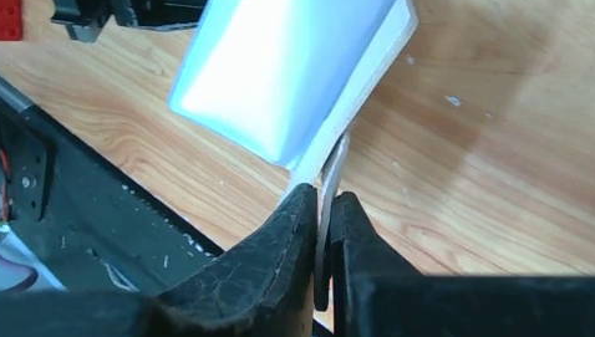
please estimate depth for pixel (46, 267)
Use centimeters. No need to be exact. 46 cm
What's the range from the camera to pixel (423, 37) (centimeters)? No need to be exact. 22 cm
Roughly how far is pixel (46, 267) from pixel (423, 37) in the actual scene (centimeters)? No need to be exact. 38 cm
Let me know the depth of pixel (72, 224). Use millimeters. 425 mm
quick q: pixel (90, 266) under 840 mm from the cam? Yep
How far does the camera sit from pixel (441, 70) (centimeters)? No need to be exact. 22 cm
